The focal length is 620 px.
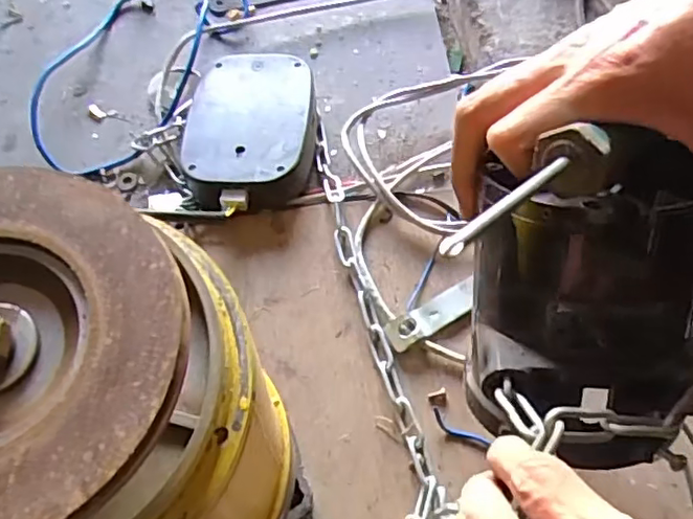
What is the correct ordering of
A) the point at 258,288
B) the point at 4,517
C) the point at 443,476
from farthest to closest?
1. the point at 258,288
2. the point at 443,476
3. the point at 4,517

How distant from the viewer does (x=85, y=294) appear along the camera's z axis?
0.140 meters

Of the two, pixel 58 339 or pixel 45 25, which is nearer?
pixel 58 339

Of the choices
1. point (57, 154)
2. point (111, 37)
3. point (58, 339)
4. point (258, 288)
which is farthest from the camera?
point (111, 37)

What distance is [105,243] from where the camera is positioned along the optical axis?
5.70 inches

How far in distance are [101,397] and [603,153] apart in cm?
18.6

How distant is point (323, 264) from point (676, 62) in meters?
0.270

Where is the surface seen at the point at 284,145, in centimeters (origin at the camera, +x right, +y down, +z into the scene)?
(-4.6, -8.4, 46.2)

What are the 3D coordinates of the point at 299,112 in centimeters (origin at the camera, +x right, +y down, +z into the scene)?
(-3.6, -11.3, 48.0)

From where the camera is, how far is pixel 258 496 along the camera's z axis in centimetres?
26.7

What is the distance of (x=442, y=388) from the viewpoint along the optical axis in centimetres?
40.9

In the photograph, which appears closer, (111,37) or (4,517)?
(4,517)

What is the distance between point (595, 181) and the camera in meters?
0.232

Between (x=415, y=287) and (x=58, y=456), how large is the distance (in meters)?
0.336

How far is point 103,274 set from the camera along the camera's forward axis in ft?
0.463

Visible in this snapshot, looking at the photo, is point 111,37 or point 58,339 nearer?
point 58,339

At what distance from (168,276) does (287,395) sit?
10.91 inches

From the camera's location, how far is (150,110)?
541 millimetres

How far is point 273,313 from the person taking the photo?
1.417 feet

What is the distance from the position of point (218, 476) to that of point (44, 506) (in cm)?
4.6

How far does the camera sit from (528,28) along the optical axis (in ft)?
1.828

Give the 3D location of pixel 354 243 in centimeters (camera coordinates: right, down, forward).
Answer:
(0.6, -1.2, 45.2)

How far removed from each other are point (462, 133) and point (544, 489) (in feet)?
0.504
